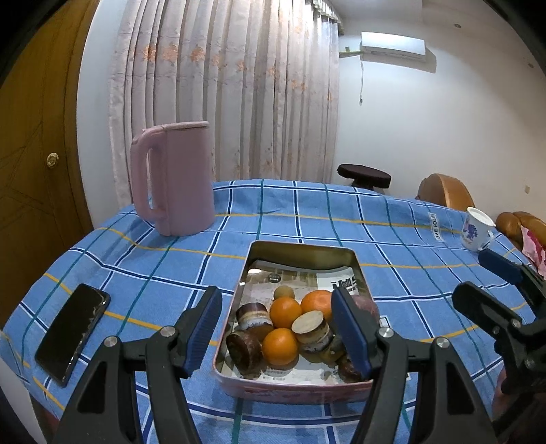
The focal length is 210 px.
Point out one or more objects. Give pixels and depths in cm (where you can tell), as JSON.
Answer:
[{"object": "black phone", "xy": [73, 328]}, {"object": "pink kettle", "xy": [174, 178], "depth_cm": 33.4}, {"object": "pink metal tin", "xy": [362, 283], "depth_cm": 24.1}]

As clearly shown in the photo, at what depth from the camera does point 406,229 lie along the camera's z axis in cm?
44.7

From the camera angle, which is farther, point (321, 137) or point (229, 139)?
point (321, 137)

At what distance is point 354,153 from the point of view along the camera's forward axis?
2.439 meters

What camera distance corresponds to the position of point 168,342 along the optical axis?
0.212 feet

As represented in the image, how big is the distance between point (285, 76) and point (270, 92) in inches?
10.85

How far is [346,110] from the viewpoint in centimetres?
222.7

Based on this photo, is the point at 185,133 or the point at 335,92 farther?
the point at 335,92

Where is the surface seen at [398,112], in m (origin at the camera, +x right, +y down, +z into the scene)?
(1.495, -1.486, 1.895)

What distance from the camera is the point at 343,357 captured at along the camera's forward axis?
0.556 feet

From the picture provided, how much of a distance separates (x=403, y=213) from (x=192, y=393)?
550mm

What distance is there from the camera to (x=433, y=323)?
0.692 feet

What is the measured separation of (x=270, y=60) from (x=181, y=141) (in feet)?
4.274

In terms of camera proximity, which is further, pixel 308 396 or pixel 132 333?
pixel 132 333

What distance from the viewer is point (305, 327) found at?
0.585ft

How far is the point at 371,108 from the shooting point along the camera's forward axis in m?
2.061

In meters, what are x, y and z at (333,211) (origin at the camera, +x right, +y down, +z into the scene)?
(0.137, -0.055, 0.472)

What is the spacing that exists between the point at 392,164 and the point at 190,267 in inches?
105.50
